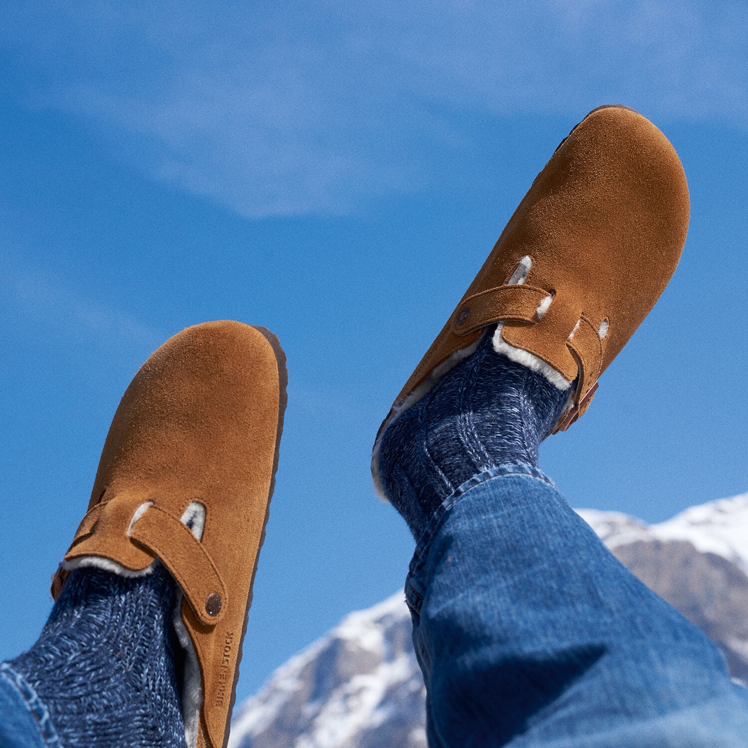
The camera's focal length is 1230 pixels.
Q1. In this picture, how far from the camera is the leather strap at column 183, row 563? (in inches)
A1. Roughly 23.8in.

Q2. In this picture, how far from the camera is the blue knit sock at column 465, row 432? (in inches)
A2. Roughly 22.6in.

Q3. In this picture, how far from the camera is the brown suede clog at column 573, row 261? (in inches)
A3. Roughly 26.9in.

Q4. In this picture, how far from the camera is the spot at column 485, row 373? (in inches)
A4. Roughly 24.7in.

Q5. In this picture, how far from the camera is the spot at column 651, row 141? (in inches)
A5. Roughly 27.5in.

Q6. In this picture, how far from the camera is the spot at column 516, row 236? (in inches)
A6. Roughly 27.7in.

